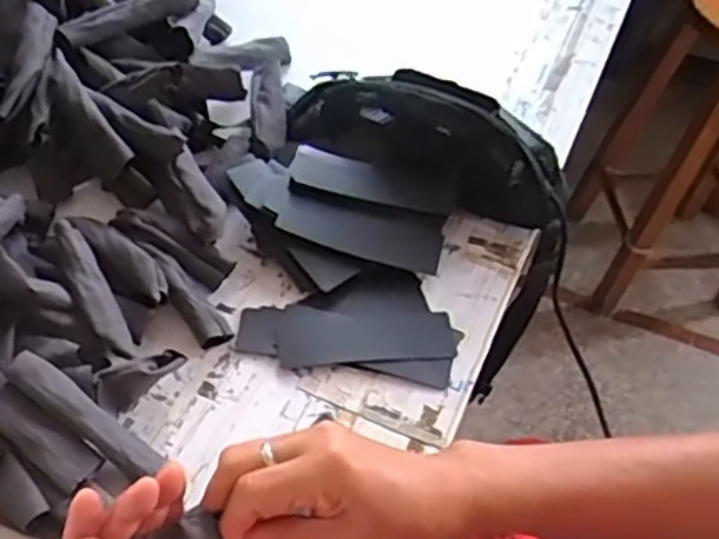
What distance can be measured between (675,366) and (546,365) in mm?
230

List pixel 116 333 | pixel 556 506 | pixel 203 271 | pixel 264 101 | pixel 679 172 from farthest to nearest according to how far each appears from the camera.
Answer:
pixel 679 172 → pixel 264 101 → pixel 203 271 → pixel 116 333 → pixel 556 506

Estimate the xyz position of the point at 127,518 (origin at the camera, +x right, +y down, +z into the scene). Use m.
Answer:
(-0.110, 0.119, 0.350)

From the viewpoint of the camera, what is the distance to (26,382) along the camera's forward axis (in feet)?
1.794

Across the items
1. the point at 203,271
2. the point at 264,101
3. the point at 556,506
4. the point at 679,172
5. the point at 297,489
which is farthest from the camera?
the point at 679,172

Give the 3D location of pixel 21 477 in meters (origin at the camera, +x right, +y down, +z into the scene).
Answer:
(-0.247, 0.152, 0.531)

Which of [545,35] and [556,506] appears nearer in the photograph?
[556,506]

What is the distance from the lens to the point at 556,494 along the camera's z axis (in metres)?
0.407

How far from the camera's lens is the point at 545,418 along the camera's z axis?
1513 mm

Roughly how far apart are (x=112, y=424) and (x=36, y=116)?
0.319 metres

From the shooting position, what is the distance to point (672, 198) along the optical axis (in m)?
1.532

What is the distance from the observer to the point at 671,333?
1.631m

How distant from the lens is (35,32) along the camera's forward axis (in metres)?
0.750

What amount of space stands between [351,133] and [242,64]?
181mm

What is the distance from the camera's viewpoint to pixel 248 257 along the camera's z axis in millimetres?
726

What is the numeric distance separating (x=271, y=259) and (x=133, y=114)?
0.631ft

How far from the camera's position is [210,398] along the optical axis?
623 millimetres

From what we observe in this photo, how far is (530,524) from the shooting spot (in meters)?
0.410

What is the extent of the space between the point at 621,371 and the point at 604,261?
11.23 inches

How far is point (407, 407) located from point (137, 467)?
22.0cm

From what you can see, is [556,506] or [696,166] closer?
[556,506]

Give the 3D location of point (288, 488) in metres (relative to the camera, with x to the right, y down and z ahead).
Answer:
(-0.034, 0.105, 0.363)
